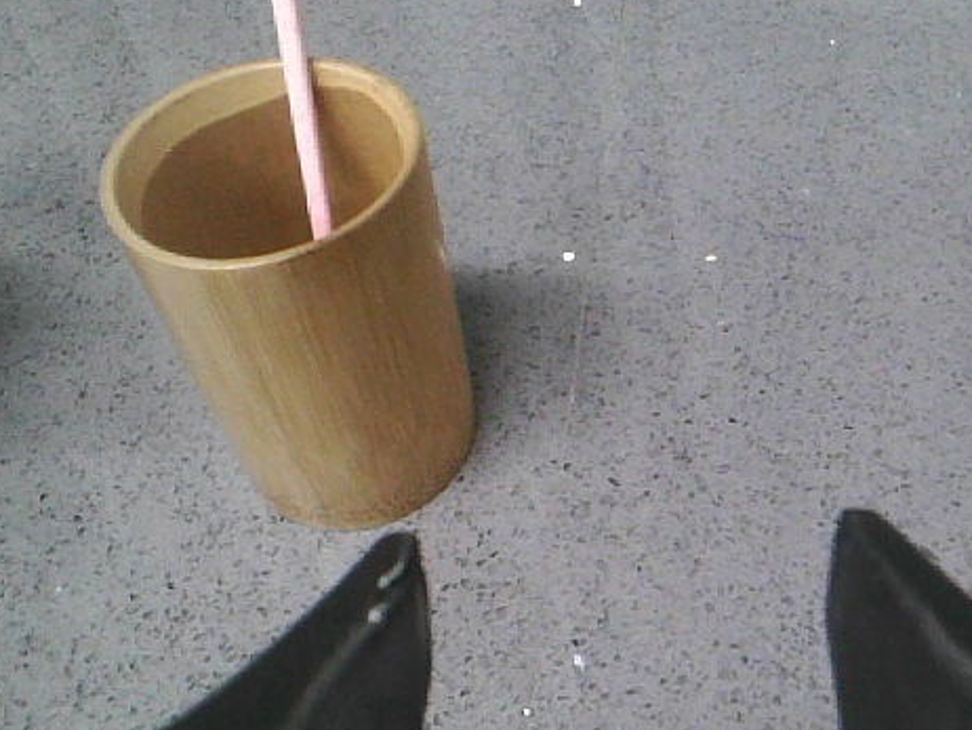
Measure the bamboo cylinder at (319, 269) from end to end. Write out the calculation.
Physical span ≈ 14.4 cm
Endpoints: (210, 73), (440, 486)
Apparent span = √((440 - 210)² + (486 - 73)²) = 473 px
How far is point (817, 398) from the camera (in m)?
0.373
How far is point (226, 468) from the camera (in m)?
0.354
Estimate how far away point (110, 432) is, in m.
0.364
